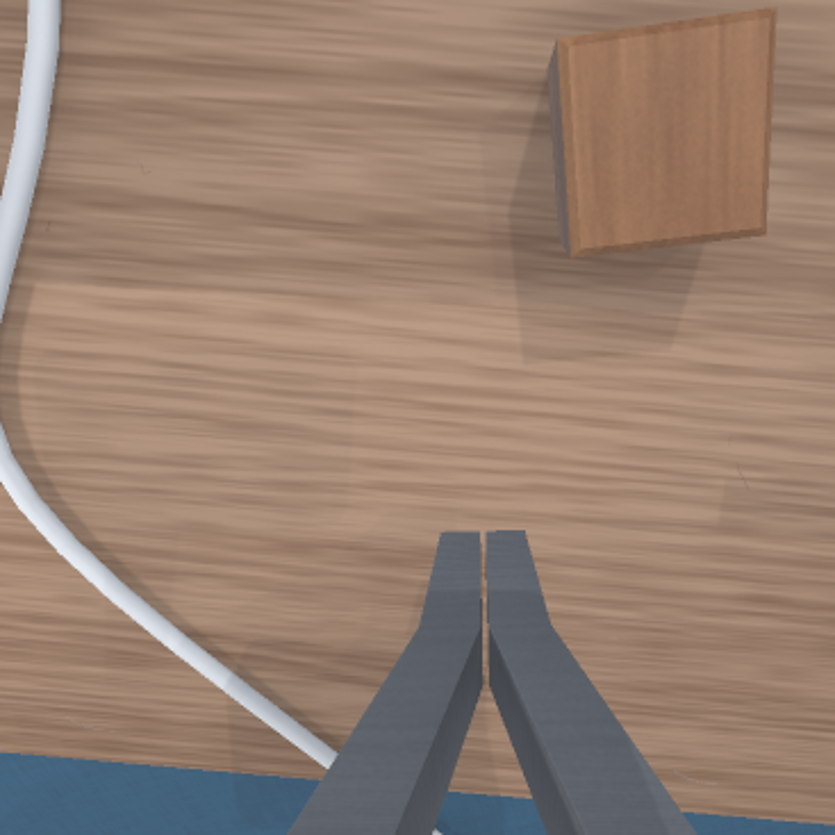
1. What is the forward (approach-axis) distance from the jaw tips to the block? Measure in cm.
0.5 cm
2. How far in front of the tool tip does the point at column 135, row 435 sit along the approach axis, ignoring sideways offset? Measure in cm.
4.4 cm
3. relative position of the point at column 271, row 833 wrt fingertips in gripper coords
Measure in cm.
left: 7.2 cm; down: 13.9 cm; forward: 4.2 cm
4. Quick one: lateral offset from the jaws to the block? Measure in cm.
right: 2.9 cm
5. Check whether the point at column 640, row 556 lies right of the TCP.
yep
